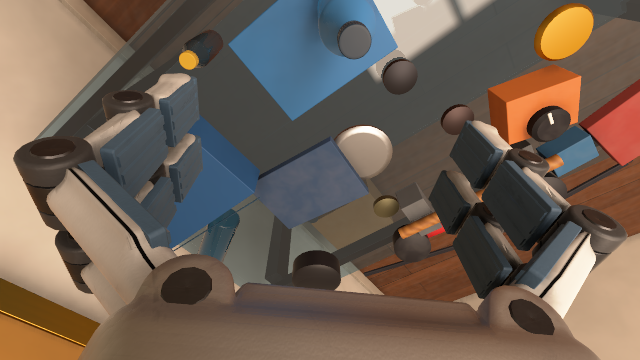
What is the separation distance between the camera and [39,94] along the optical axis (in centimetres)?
86.3

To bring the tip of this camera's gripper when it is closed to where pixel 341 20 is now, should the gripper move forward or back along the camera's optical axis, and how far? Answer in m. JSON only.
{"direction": "forward", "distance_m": 0.168}

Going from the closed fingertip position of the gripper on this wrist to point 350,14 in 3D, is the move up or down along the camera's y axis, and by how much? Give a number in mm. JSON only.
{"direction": "up", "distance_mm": 154}

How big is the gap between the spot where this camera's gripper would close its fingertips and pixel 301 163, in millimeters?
564

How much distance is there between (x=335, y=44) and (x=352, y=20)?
0.109 ft

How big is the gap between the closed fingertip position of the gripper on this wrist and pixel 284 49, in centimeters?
44.9

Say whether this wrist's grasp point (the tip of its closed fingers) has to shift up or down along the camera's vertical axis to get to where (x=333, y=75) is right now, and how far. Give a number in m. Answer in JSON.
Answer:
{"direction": "up", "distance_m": 0.177}

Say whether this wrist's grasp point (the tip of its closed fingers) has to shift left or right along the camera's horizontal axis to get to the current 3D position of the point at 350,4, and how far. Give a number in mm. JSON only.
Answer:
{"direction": "right", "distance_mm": 29}

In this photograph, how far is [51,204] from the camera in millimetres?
71

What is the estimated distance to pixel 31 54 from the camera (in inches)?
35.57

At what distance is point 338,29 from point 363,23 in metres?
0.027

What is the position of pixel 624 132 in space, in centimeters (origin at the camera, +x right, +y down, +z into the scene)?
(67.1, -10.5, 67.2)

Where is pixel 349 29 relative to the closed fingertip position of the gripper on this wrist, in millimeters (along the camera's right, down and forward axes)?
(24, -123, 136)

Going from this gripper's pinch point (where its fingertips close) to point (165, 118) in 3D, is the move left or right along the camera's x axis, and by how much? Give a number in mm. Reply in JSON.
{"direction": "left", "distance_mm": 59}

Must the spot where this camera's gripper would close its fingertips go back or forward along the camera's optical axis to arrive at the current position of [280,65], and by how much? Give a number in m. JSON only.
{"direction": "forward", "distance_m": 0.406}

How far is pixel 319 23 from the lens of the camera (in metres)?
0.353

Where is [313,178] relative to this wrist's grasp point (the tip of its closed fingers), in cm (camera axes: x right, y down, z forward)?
(-1.9, 1.3, 58.7)

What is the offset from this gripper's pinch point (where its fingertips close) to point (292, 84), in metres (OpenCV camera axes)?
(-0.056, -0.163, 0.426)

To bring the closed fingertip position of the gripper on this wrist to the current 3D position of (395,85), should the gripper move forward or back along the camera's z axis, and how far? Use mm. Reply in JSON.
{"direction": "forward", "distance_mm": 470}

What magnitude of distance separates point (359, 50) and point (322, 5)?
12.5 centimetres
